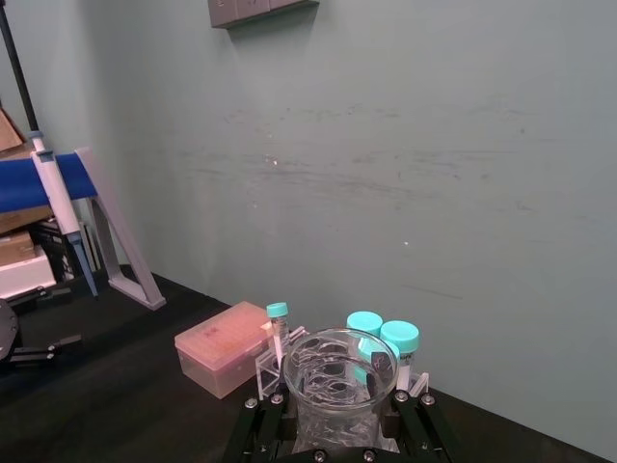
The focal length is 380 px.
Query: Depth reading at the spot at (580, 157)?
Result: 511 millimeters
Query: Distance of the spot at (401, 231) from camera < 400 millimeters?
Result: nope
Query: The spot at (103, 284) from the spot at (580, 157), distance?
Result: 833 millimeters
Query: What's the camera's distance to the spot at (282, 184)?
Result: 871 millimeters
Query: farther from camera: the spot at (103, 284) or the spot at (448, 409)?
Result: the spot at (103, 284)
Query: Of the spot at (158, 380) and the spot at (415, 269), which has the smaller depth?
Result: the spot at (158, 380)
